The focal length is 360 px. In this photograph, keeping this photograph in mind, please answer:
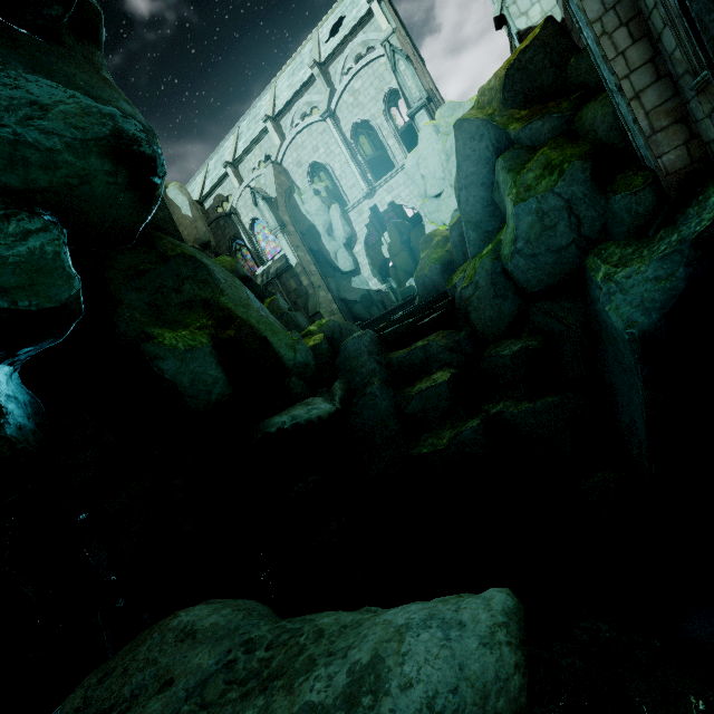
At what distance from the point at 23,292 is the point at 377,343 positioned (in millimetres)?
7583

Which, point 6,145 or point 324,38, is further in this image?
point 324,38

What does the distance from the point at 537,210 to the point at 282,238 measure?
2123cm

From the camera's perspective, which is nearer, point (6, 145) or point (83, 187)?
point (6, 145)

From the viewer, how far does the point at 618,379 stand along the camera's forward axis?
6.43 meters

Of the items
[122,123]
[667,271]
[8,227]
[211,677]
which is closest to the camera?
[211,677]

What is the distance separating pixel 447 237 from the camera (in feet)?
39.7

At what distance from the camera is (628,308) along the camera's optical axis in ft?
18.0

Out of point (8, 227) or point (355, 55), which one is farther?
point (355, 55)

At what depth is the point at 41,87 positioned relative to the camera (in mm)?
6270

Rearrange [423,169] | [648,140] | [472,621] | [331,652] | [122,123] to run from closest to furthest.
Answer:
[472,621], [331,652], [648,140], [122,123], [423,169]

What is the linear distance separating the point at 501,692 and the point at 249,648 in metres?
2.99

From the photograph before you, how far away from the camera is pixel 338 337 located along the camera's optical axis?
12.1 metres

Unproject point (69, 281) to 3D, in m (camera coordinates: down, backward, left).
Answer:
(-1.41, -6.67, 5.37)

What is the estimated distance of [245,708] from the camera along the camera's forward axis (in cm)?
333

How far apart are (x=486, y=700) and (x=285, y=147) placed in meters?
32.8

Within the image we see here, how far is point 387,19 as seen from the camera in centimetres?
2531

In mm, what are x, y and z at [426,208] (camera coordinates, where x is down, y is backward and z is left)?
(-8292, -19875, -3882)

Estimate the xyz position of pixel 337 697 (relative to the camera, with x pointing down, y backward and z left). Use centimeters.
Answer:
(283, -296, 16)

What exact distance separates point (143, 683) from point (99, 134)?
28.8 feet

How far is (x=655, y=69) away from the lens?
5.31 meters

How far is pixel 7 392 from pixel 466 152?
11228 mm

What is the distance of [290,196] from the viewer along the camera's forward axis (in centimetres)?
2866
